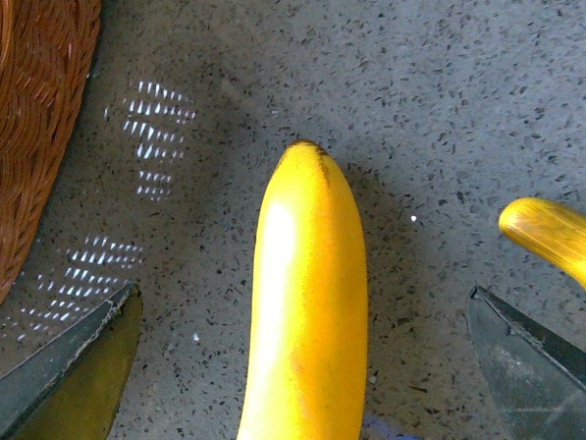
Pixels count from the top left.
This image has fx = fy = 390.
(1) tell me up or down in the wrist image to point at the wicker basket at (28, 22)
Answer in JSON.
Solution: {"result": "up"}
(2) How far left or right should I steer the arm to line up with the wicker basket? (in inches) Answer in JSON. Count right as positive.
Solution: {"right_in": -3.8}
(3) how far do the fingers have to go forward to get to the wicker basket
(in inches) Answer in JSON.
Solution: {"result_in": 3.1}
